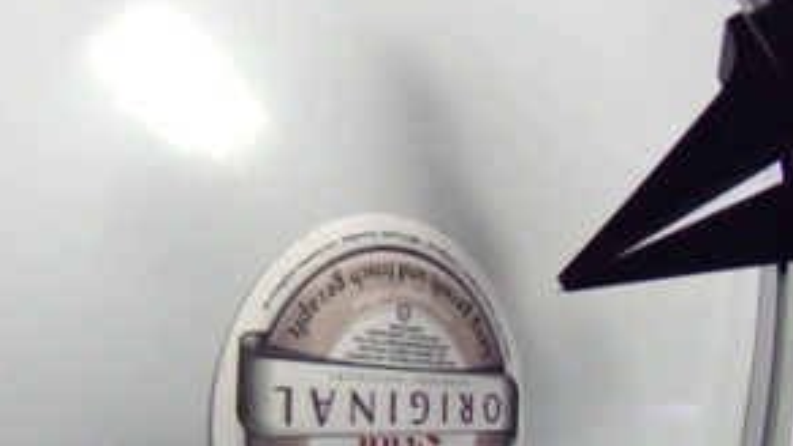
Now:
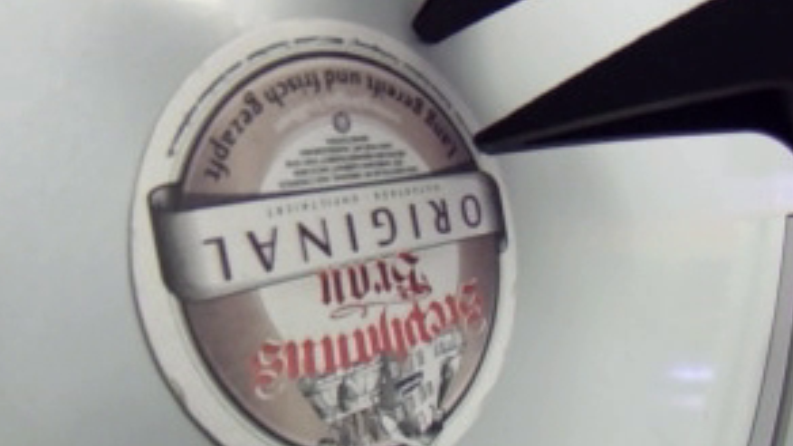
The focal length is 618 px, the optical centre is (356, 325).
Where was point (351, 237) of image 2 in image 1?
[392, 412]
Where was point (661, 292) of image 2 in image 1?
[649, 376]
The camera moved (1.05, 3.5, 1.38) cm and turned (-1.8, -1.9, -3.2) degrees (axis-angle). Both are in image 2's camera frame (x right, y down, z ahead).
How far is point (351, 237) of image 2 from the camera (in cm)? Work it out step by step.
In image 1: (392, 412)
Lens distortion: small
Without the rotation = (392, 412) rotated by (1.8, 1.9, 3.2) degrees = (408, 395)
Disparity in y = 395 - 237 = 158 px
Pixels from centre = 395 - 325 = 70 px
Depth = (focal length * move down - pixels from centre * move ahead) / disparity = (618 * 3.5 - 70 * 1.38) / 158 = (2163 - 96.6) / 158 = 2066.4 / 158 = 13.1 cm
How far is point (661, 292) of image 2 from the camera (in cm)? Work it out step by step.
In image 1: (649, 376)
Lens distortion: too large to triangulate
Depth by eye: about 22.9 cm
